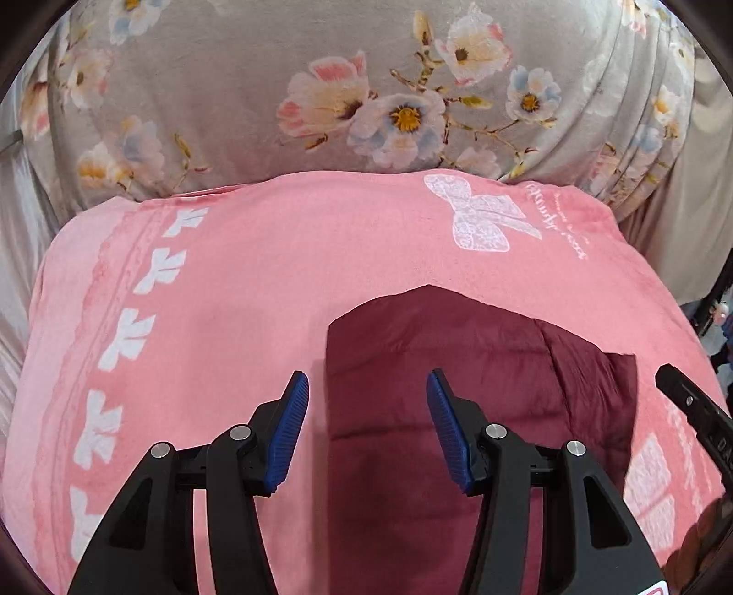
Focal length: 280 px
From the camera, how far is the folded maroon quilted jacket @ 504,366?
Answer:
about 18.5 cm
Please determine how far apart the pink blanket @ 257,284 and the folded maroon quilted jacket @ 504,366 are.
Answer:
about 33.8 cm
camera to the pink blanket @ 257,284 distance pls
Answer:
about 38.7 cm
